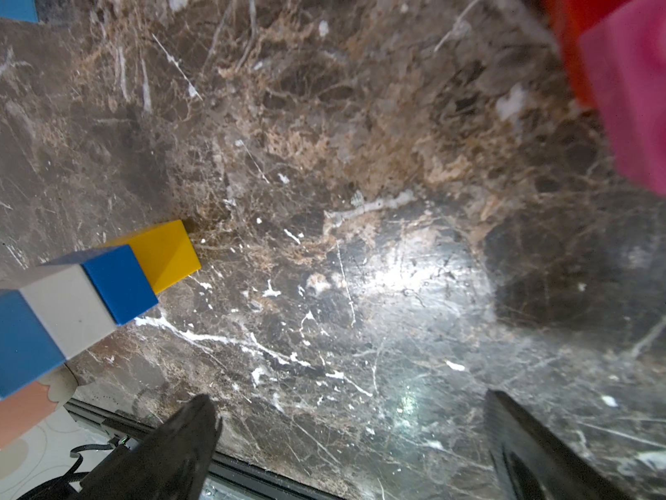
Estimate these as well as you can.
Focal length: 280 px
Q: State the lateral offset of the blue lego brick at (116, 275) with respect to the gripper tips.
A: 110 millimeters left.
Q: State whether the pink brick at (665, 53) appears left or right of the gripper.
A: Right.
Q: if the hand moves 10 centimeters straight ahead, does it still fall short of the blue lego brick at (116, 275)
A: No.
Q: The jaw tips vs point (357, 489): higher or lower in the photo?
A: Higher.
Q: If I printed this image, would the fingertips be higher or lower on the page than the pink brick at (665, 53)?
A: Lower.
